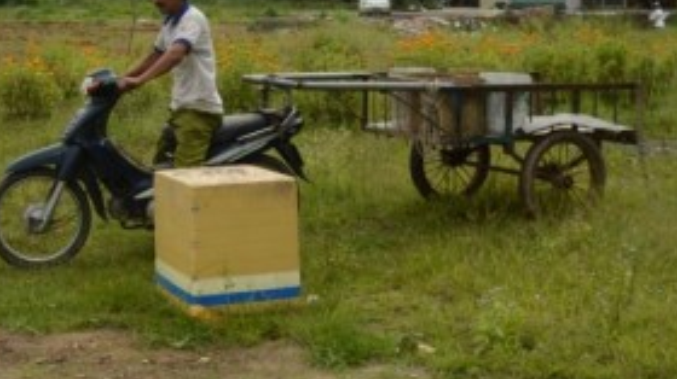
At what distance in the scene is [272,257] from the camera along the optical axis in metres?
6.00

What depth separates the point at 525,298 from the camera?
607cm

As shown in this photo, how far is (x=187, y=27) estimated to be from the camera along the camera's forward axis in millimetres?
6786

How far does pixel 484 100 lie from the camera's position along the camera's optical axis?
25.1 feet

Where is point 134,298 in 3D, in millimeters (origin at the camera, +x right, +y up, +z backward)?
(-1076, -569, -6240)

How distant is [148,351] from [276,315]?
71 cm

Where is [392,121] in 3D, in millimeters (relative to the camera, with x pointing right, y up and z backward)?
(373, 467, -8076)

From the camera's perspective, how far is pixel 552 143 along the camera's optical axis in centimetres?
800

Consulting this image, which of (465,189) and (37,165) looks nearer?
(37,165)

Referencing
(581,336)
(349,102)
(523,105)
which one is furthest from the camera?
(349,102)

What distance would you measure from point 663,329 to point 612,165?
16.5 feet

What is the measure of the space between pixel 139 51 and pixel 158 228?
42.6 feet

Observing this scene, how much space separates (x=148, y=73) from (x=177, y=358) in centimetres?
197

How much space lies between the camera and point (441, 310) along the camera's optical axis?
607 cm

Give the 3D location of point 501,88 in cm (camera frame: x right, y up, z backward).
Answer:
(105, 65, -755)

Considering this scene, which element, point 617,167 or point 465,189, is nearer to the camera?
point 465,189

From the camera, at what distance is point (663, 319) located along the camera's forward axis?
5699mm

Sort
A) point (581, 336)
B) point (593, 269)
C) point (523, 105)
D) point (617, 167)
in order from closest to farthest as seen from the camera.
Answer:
point (581, 336) → point (593, 269) → point (523, 105) → point (617, 167)

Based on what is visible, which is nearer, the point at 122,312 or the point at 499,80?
the point at 122,312

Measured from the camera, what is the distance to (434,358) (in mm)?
5315

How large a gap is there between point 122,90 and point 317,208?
2187 mm

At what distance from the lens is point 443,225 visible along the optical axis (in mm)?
7924

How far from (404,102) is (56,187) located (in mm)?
2302
